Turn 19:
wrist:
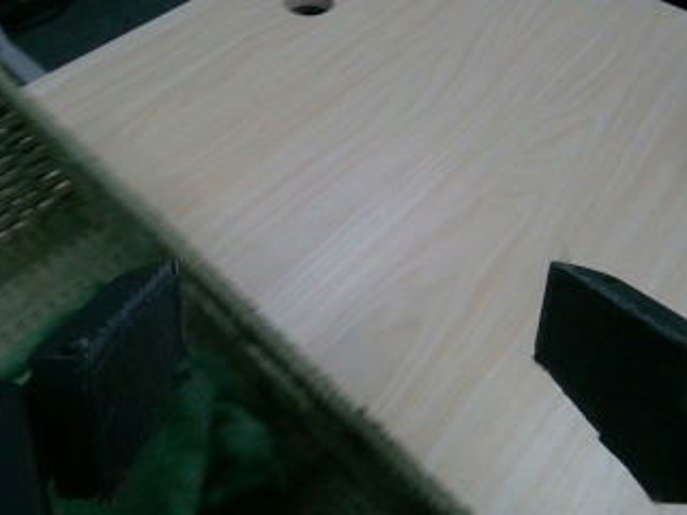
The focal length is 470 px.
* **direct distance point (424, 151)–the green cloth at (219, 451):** 10 in.
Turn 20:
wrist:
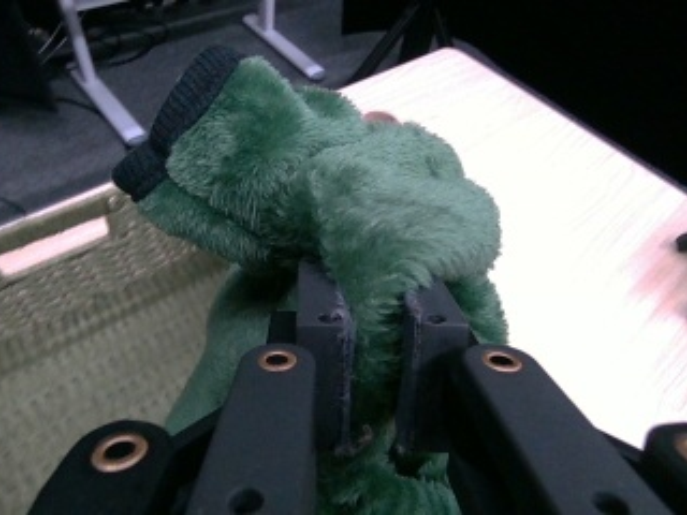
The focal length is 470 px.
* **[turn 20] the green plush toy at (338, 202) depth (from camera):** 4 in.
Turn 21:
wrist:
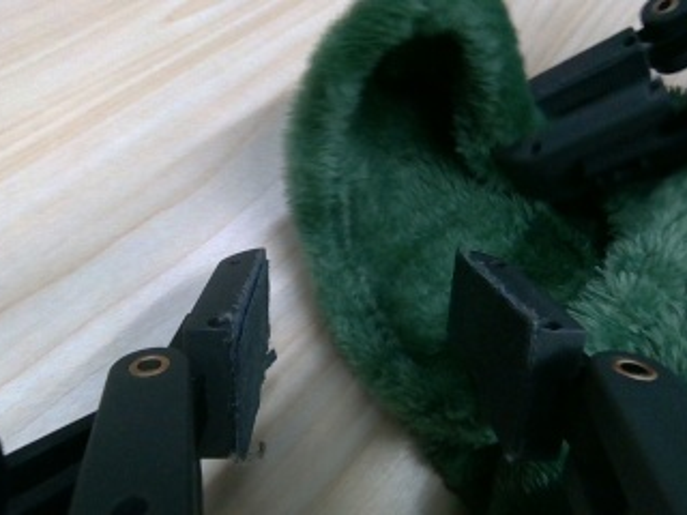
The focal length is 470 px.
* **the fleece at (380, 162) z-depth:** 5 in.
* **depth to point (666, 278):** 4 in.
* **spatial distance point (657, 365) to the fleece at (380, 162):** 3 in.
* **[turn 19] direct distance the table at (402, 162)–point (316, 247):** 4 in.
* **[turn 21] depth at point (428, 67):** 5 in.
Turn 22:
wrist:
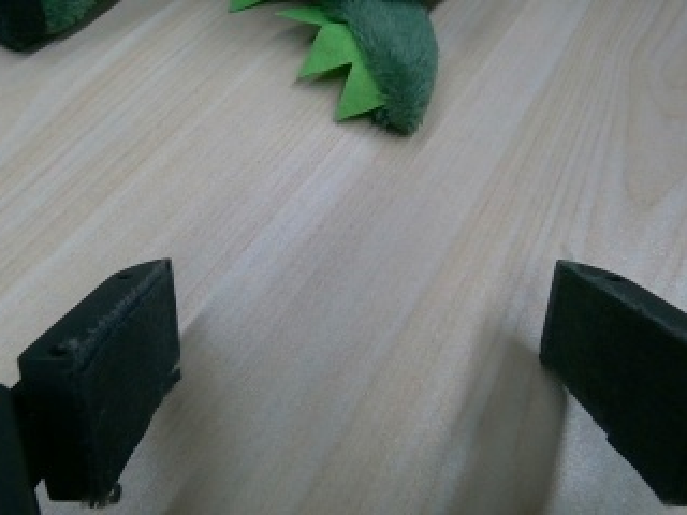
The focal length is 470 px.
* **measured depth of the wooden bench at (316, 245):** 5 in.
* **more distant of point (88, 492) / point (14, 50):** Point (14, 50).
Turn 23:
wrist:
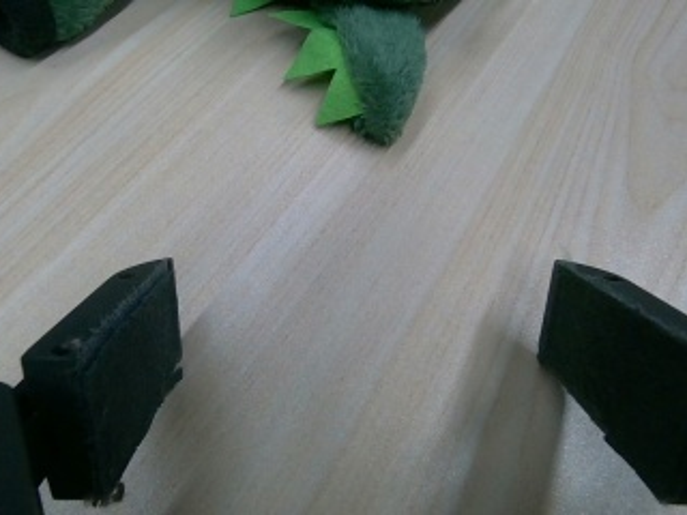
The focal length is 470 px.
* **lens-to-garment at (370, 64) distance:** 5 in.
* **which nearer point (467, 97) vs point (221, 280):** Point (221, 280).
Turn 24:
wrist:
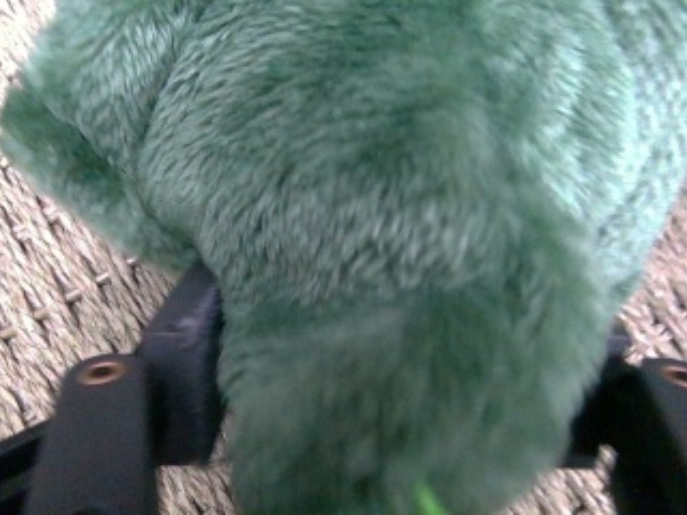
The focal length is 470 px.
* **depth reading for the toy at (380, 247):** 3 in.
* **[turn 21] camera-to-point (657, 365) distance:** 3 in.
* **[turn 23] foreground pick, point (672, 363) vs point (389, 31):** Point (672, 363).
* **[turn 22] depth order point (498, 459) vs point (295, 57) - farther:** Point (295, 57).
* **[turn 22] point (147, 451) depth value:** 4 in.
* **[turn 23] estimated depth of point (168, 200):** 5 in.
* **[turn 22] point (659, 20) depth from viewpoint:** 6 in.
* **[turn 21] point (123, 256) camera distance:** 5 in.
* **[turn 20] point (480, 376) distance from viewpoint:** 3 in.
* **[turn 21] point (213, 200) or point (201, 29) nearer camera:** Point (213, 200).
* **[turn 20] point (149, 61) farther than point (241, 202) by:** 65 in.
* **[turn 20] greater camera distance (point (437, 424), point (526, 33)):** Point (526, 33).
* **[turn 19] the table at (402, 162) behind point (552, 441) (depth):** 4 in.
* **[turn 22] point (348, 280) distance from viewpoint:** 4 in.
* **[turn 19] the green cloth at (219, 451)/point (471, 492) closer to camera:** The green cloth at (219, 451).
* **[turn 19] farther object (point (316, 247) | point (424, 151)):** Point (424, 151).
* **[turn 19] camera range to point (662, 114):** 16 in.
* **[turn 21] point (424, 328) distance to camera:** 4 in.
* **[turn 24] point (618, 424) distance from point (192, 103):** 3 in.
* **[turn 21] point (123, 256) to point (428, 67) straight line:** 4 in.
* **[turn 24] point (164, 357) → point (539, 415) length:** 2 in.
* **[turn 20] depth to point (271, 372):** 3 in.
